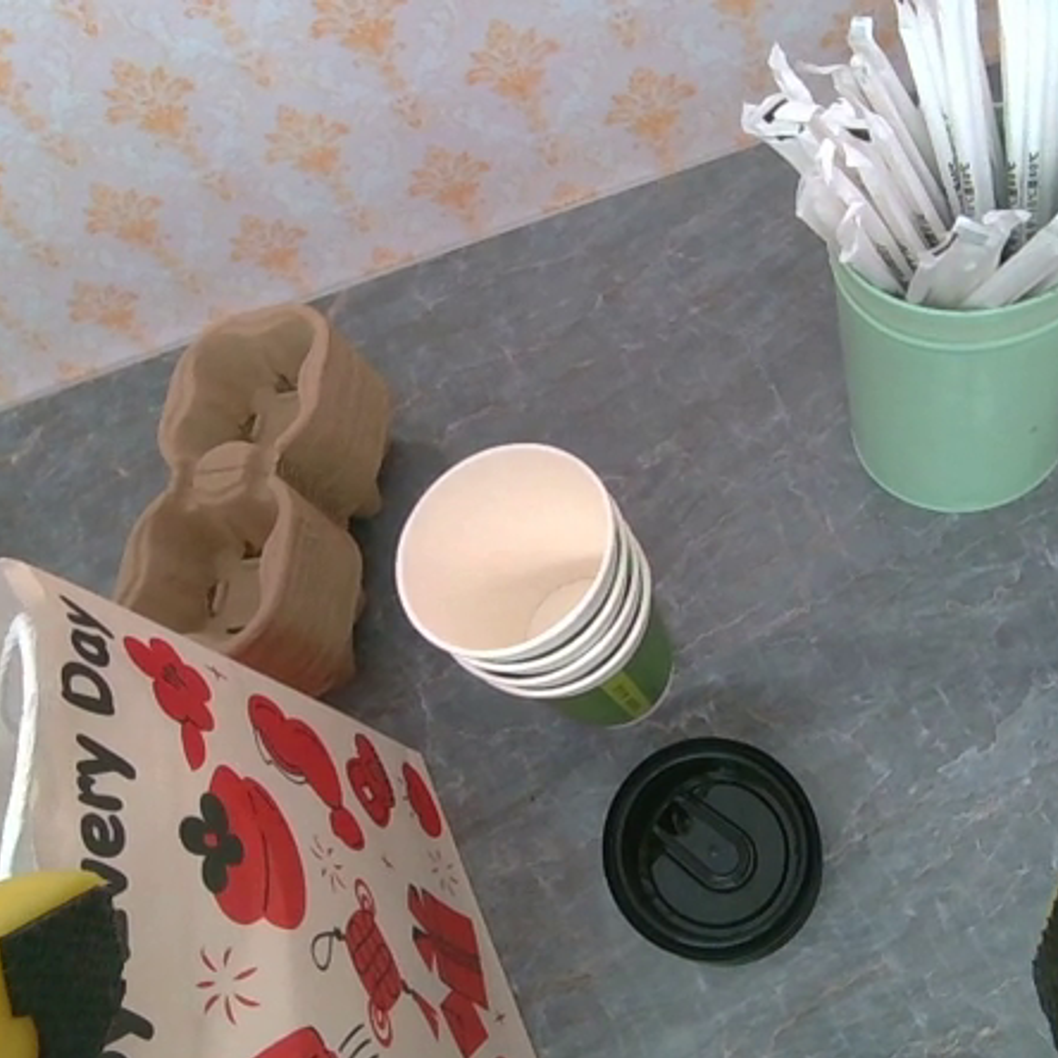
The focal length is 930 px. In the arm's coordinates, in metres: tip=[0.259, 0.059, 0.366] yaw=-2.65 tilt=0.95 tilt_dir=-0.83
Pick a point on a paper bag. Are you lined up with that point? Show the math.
Paper bag: at (318, 999)
Spot straight below the gripper: (853, 995)
Error right in the picture: about -0.150 m
Error up in the picture: about -0.004 m
Picture right, in the arm's axes = (cos(yaw), sin(yaw)) = (cos(-2.65), sin(-2.65)) = (-0.882, -0.472)
Picture up, in the arm's axes = (-sin(yaw), cos(yaw)) = (0.472, -0.882)
Move = error right * picture right + error up * picture up = -0.150 * (-0.882, -0.472) + (-0.004) * (0.472, -0.882) = (0.130, 0.074) m
Target = tip + move = (0.259, 0.059) + (0.130, 0.074) = (0.389, 0.133) m
Length of the move = sqrt(0.130^2 + 0.074^2) = 0.150 m
Lined up (within 0.02 m)? 0.150 >= 0.02, so no
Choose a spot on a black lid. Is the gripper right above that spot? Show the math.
Black lid: at (711, 844)
Spot straight below the gripper: (853, 995)
Error right in the picture: about -0.048 m
Error up in the picture: about 0.059 m
Picture right, in the arm's axes = (cos(yaw), sin(yaw)) = (cos(-2.65), sin(-2.65)) = (-0.882, -0.472)
Picture up, in the arm's axes = (-sin(yaw), cos(yaw)) = (0.472, -0.882)
Move = error right * picture right + error up * picture up = -0.048 * (-0.882, -0.472) + 0.059 * (0.472, -0.882) = (0.070, -0.029) m
Target = tip + move = (0.259, 0.059) + (0.070, -0.029) = (0.329, 0.030) m
Length of the move = sqrt(0.070^2 + (-0.029)^2) = 0.076 m
Lined up (within 0.02 m)? 0.076 >= 0.02, so no
